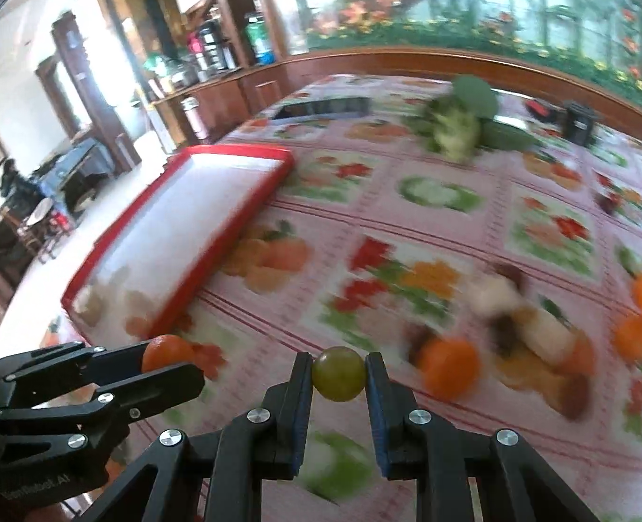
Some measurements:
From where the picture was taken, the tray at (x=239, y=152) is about 36.4 cm away.
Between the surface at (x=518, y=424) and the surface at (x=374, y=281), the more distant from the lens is the surface at (x=374, y=281).
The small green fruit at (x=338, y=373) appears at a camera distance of 10.6 cm.
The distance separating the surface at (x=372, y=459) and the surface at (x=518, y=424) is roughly 9.1 cm.
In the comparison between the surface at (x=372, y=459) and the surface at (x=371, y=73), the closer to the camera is the surface at (x=372, y=459).
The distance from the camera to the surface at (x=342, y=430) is 14.8 cm.
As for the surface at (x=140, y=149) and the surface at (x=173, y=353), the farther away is the surface at (x=140, y=149).
